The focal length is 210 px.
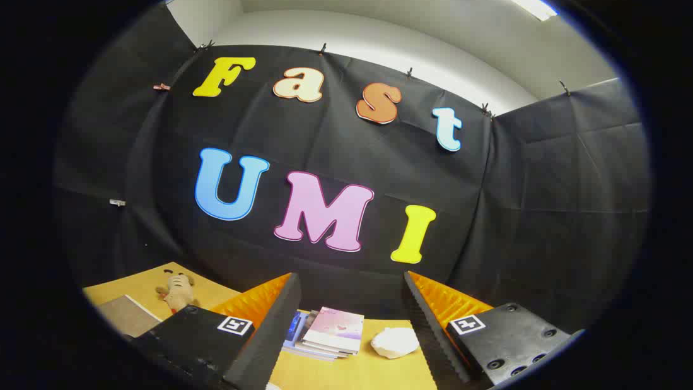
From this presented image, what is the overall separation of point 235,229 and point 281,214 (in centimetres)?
22.6

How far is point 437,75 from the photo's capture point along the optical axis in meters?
1.004

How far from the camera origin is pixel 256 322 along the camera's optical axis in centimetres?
7.5

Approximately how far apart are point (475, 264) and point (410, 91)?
1038 mm

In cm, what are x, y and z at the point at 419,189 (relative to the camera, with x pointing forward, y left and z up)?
(86.0, -31.7, 2.9)

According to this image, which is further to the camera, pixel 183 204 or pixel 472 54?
pixel 472 54

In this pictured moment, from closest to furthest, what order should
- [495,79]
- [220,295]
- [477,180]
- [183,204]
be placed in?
[220,295] < [183,204] < [477,180] < [495,79]

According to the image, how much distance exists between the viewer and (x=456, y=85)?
101.4cm

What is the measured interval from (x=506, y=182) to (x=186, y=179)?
1.541m

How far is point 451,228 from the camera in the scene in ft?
2.839

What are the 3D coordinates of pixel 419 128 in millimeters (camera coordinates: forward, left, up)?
(877, -336, 356)

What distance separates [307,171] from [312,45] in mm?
931

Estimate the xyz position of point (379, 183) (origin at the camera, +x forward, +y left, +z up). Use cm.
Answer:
(84.0, -13.4, 5.5)

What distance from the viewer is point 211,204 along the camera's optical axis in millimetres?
766

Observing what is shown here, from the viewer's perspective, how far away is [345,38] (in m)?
0.955

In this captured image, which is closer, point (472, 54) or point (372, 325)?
point (372, 325)

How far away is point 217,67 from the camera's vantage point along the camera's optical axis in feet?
2.542

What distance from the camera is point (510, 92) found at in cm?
109.1

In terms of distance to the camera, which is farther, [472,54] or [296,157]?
[472,54]

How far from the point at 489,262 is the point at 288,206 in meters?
0.954

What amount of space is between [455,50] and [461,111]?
0.839 meters

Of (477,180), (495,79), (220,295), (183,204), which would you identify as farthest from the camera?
(495,79)

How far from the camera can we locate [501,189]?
81.0 cm
